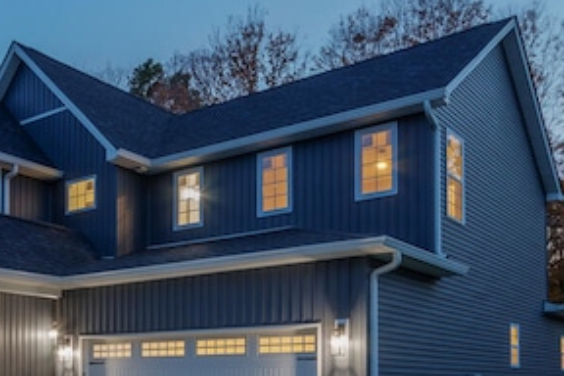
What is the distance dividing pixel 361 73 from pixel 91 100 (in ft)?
19.0

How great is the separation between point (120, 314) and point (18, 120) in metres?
6.46

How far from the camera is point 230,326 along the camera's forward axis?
1149 centimetres

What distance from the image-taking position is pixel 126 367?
41.8 ft

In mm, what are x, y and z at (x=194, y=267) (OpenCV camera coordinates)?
(-1356, 1229, 11700)

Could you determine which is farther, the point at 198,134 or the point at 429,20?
the point at 429,20

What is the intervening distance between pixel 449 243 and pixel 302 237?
2.70 m

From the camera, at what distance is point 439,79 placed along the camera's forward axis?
1334cm

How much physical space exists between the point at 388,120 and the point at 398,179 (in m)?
1.02

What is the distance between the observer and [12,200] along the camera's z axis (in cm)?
1524

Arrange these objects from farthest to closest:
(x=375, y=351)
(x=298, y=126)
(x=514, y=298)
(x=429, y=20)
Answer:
1. (x=429, y=20)
2. (x=514, y=298)
3. (x=298, y=126)
4. (x=375, y=351)

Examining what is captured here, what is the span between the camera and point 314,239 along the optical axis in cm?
1156

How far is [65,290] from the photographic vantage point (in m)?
13.4

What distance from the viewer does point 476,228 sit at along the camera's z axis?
1466 centimetres

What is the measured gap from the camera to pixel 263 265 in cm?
1138

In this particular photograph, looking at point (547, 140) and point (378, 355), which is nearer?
point (378, 355)

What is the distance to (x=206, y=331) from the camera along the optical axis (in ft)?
38.6

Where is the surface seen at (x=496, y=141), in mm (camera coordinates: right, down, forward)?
(4127, -862, 15955)

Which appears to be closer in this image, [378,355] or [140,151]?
[378,355]

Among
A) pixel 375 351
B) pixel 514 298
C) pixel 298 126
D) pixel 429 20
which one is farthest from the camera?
pixel 429 20

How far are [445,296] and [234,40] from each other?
18761 millimetres

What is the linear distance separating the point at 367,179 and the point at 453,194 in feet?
5.05

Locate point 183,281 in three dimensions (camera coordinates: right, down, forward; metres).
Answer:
(-1.60, 1.50, 12.11)
